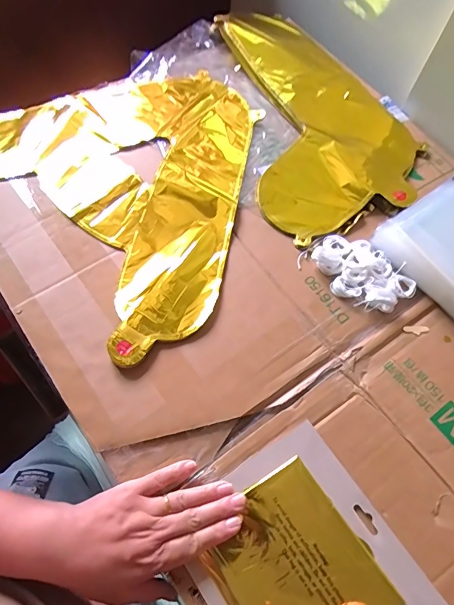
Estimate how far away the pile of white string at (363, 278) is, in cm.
44.2
